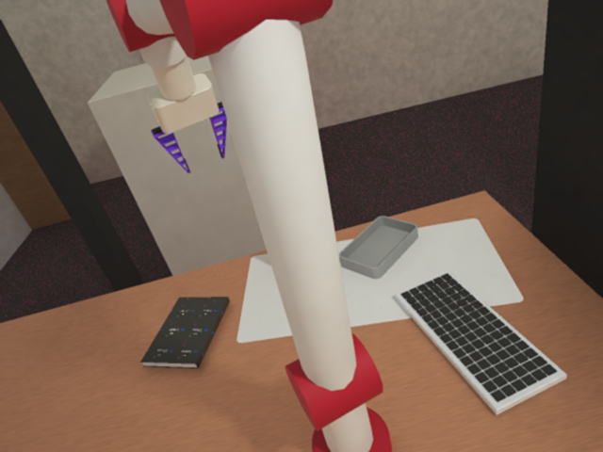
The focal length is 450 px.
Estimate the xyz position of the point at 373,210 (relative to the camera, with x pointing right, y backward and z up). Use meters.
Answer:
(0.457, -2.852, 0.099)

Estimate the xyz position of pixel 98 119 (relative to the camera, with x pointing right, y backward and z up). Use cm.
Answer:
(-86.4, -191.4, 45.5)

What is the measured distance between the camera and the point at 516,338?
765mm

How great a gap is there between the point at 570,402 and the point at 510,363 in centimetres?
9.4

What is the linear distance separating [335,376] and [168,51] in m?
0.495

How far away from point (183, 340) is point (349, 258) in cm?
41.4

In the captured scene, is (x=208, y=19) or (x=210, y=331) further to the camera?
(x=210, y=331)

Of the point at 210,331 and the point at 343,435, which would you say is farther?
the point at 210,331

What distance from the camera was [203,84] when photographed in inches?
28.86

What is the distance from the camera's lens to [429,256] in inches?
39.86

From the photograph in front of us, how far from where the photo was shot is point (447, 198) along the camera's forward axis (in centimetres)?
278.4

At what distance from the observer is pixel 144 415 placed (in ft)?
2.706

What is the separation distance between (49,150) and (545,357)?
2.207 metres

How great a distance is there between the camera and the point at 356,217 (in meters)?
2.824

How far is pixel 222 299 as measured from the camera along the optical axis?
1.025 m

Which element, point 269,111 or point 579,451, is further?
point 579,451

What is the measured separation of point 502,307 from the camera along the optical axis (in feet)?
2.785
